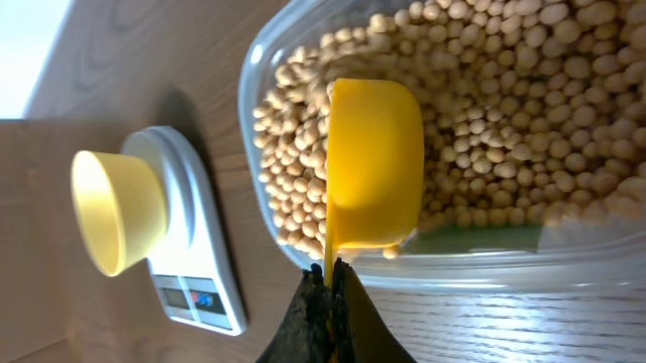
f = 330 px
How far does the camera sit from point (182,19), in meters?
0.313 m
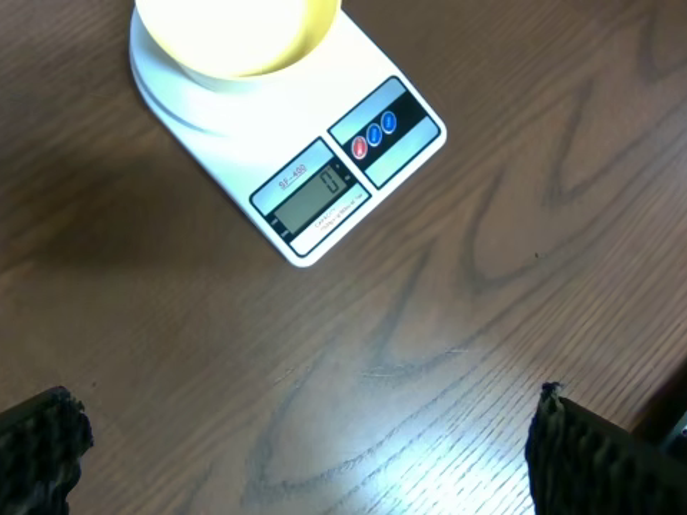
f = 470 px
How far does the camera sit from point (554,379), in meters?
0.344 m
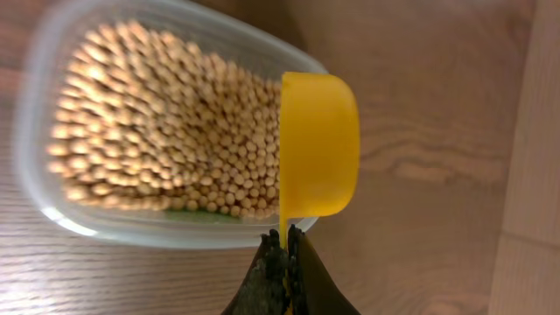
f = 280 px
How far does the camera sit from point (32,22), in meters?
0.165 m
